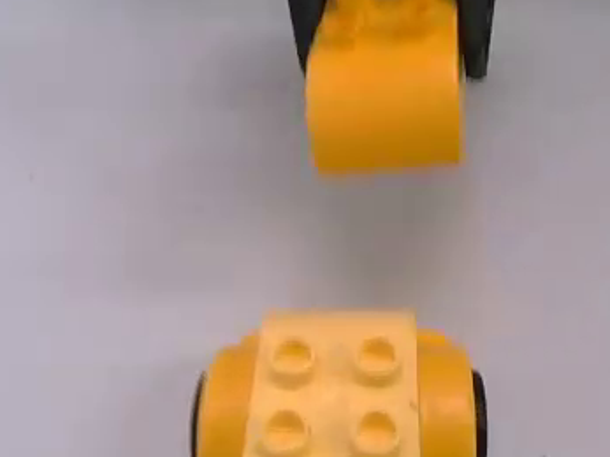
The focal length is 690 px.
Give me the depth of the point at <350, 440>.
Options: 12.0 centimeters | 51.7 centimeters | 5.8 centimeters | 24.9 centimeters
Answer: 12.0 centimeters
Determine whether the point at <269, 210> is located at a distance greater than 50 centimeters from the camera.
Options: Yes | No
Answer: No
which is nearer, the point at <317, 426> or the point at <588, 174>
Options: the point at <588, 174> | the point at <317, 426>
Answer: the point at <317, 426>
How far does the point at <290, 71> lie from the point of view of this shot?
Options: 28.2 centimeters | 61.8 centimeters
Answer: 28.2 centimeters
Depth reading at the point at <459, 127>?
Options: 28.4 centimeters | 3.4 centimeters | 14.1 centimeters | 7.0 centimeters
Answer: 14.1 centimeters
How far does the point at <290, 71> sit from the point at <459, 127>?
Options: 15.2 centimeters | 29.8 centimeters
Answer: 15.2 centimeters
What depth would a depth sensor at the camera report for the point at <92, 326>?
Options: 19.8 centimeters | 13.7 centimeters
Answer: 19.8 centimeters
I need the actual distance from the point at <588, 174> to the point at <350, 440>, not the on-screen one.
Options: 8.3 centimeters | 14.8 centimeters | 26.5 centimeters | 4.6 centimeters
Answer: 14.8 centimeters
